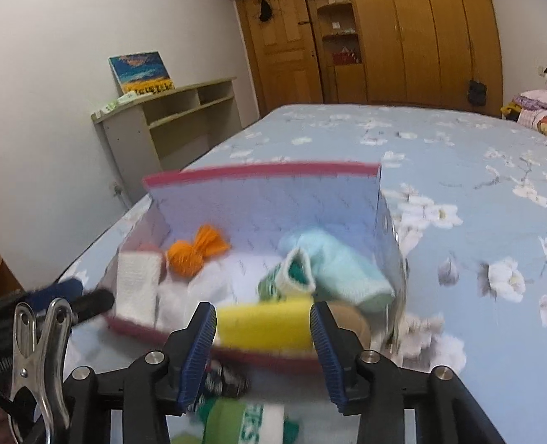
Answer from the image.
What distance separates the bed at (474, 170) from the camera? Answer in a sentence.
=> I'd estimate 412 mm.
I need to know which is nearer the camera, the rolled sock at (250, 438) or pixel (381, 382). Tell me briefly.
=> Pixel (381, 382), by the look of it.
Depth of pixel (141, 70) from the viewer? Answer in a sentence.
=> Pixel (141, 70) sits about 1391 mm away.
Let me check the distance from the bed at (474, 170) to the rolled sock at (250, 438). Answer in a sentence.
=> The distance is about 579 mm.
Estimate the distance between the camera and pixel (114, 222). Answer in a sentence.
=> The camera is 1385 mm from pixel (114, 222).
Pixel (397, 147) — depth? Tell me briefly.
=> Looks like 543 mm.
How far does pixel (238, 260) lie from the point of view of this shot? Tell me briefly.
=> 281 mm or so.
